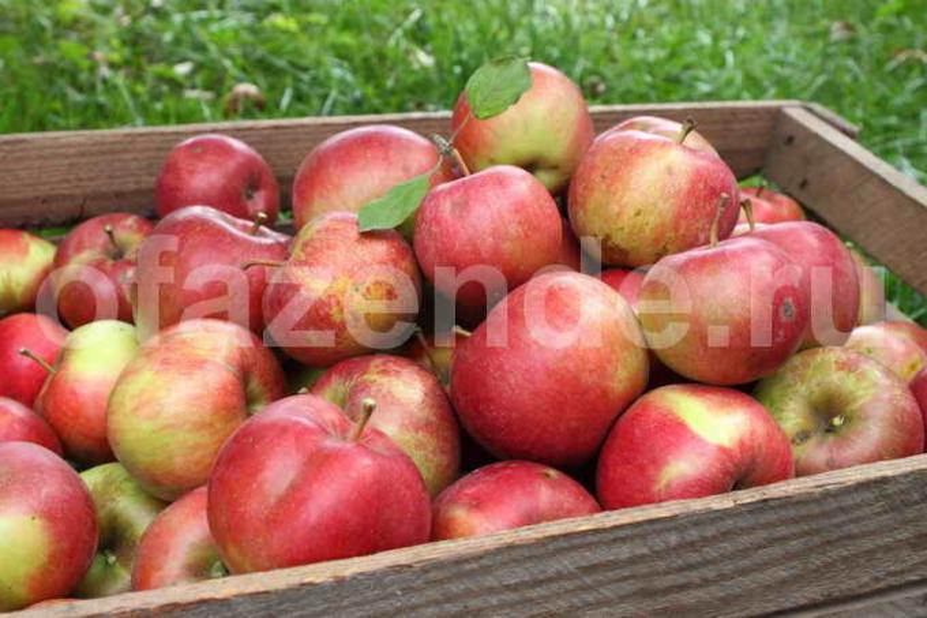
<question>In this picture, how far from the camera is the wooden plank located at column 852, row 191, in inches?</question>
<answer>35.0 in</answer>
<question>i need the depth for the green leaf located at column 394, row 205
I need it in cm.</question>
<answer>70.3 cm</answer>
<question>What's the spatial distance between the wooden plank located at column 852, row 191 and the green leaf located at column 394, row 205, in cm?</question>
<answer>29.5 cm</answer>
